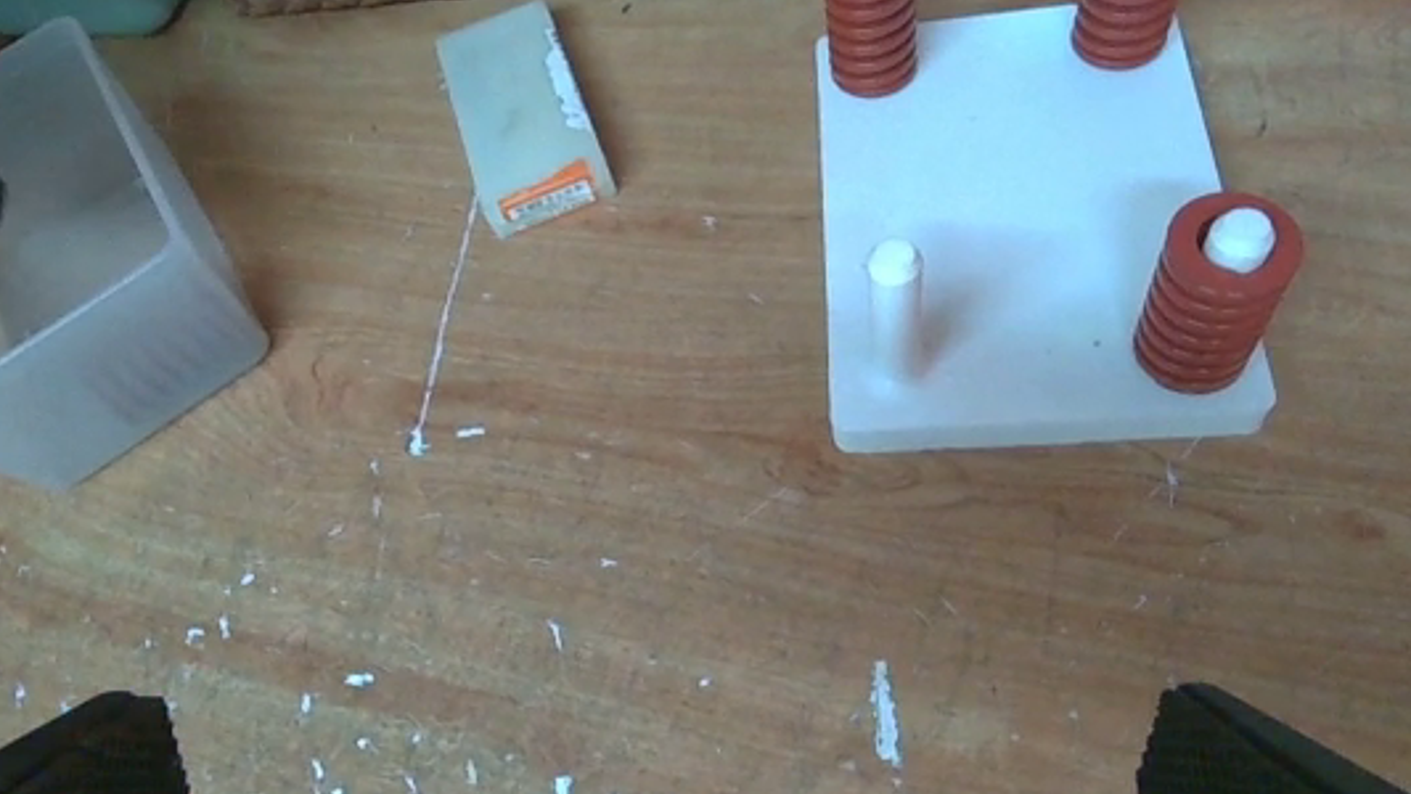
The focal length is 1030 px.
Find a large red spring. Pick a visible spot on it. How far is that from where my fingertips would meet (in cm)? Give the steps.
Where the fingertips would meet: pixel (660, 738), depth ≈ 9.6 cm
Large red spring: pixel (1203, 324), depth ≈ 25.5 cm
Ahead = object depth − fingertip depth = 25.5 − 9.6 = 15.9 cm
Right of the fingertips ≈ 13.7 cm
Down from the fingertips ≈ -4.8 cm
Distance = √(ahead² + right² + down²) = √(15.9² + 13.7² + (-4.8)²) = 21.5 cm
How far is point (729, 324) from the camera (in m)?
0.343
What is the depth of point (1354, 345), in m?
0.294
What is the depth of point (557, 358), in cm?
35.1
